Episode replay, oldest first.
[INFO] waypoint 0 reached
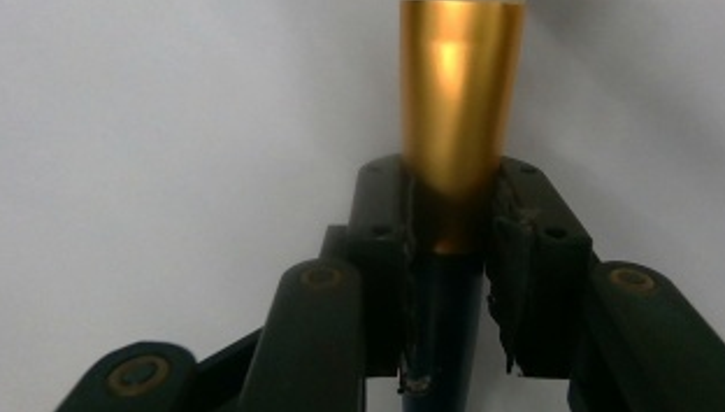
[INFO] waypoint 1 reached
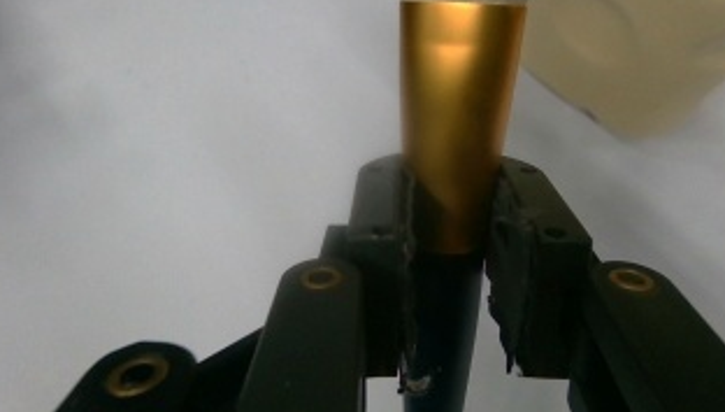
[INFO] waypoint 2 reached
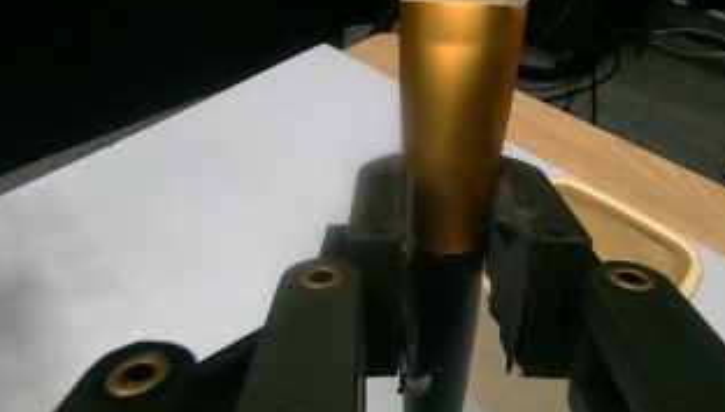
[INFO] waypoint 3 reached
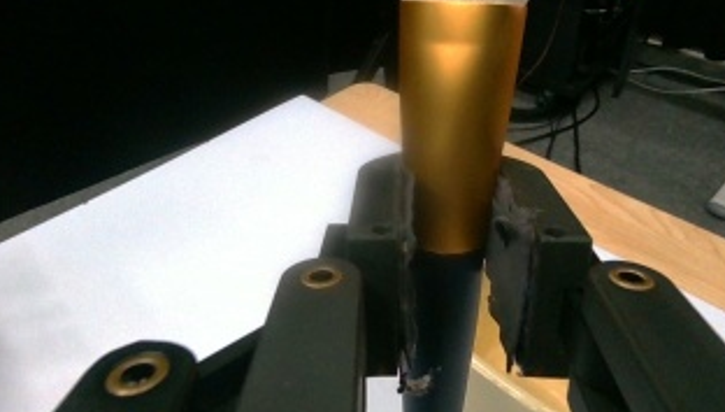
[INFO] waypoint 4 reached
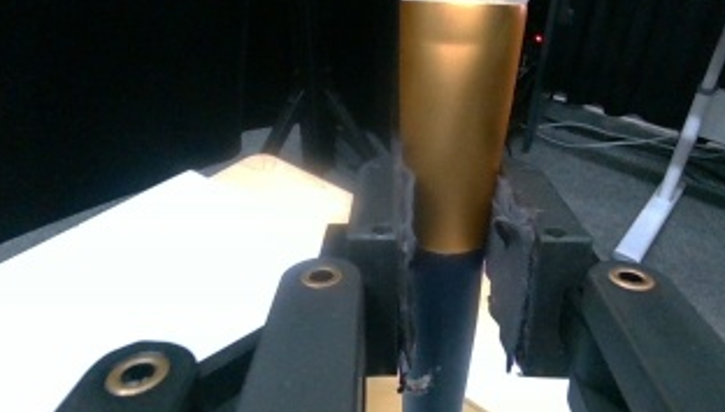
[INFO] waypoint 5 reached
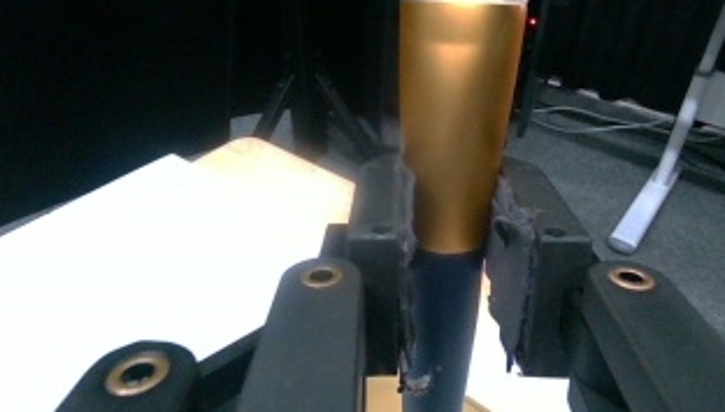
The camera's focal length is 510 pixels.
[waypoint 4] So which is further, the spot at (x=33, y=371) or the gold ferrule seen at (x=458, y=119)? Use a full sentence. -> For the spot at (x=33, y=371) versus the gold ferrule seen at (x=458, y=119), the deeper object is the spot at (x=33, y=371).
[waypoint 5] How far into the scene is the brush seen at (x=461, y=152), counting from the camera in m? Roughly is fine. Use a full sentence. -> The photo places the brush seen at (x=461, y=152) at a depth of 0.08 m.
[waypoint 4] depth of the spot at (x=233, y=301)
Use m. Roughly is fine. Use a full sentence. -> The z-distance from the camera to the spot at (x=233, y=301) is 0.41 m.
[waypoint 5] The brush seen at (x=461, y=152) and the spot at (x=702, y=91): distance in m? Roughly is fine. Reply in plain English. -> Straight-line distance, the brush seen at (x=461, y=152) to the spot at (x=702, y=91): 1.54 m.
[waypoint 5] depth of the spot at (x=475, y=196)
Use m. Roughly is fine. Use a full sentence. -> The z-distance from the camera to the spot at (x=475, y=196) is 0.08 m.
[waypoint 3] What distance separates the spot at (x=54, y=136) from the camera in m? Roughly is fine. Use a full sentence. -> Relative to the camera, the spot at (x=54, y=136) sits at a depth of 1.00 m.
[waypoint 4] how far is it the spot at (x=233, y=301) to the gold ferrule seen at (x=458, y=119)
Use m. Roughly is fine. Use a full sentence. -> Taking depth into account, the spot at (x=233, y=301) and the gold ferrule seen at (x=458, y=119) are 0.37 m apart.
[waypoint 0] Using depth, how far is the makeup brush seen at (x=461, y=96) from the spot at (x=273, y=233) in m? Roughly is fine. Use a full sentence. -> The spot at (x=273, y=233) lies at a distance from the makeup brush seen at (x=461, y=96) of about 0.08 m.
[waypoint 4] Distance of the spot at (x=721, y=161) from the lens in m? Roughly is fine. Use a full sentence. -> The depth at the spot at (x=721, y=161) is 1.68 m.
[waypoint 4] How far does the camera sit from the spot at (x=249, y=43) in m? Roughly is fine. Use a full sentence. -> The depth at the spot at (x=249, y=43) is 1.38 m.
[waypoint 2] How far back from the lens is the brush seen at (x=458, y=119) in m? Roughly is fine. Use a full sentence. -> The estimated depth of the brush seen at (x=458, y=119) from the camera is 0.07 m.
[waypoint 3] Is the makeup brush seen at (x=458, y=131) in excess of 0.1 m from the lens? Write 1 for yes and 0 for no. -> 0
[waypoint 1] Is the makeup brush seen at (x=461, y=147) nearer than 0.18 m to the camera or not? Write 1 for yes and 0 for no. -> 1
